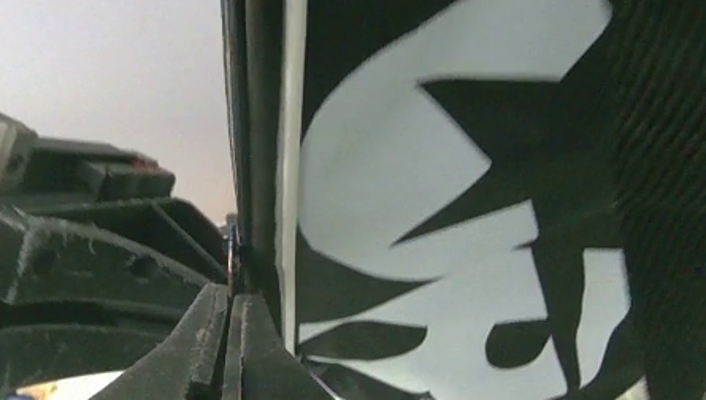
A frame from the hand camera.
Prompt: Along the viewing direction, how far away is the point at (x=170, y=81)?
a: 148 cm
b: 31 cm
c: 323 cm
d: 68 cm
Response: d

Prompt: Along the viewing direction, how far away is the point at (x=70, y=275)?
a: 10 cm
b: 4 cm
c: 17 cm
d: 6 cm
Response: c

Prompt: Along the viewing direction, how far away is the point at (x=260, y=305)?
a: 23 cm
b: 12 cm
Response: b

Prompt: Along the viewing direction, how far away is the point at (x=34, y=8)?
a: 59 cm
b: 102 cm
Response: a

